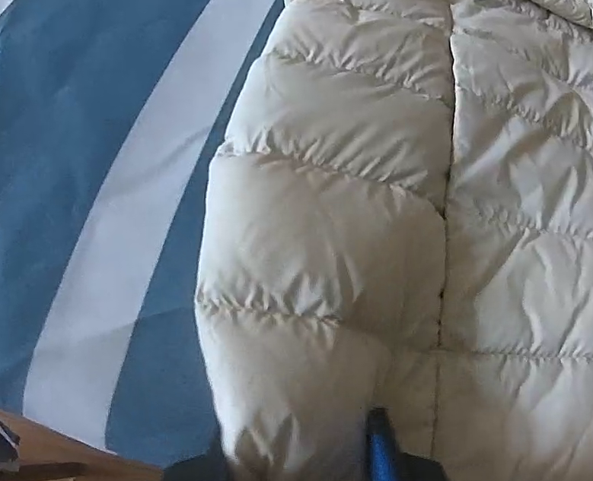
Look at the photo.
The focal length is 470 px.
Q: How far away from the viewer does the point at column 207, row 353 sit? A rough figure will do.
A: ~11 centimeters
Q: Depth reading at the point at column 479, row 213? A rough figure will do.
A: ~15 centimeters
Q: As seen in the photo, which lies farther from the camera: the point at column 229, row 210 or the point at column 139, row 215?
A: the point at column 139, row 215
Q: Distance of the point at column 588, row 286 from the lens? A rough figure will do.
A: ~14 centimeters
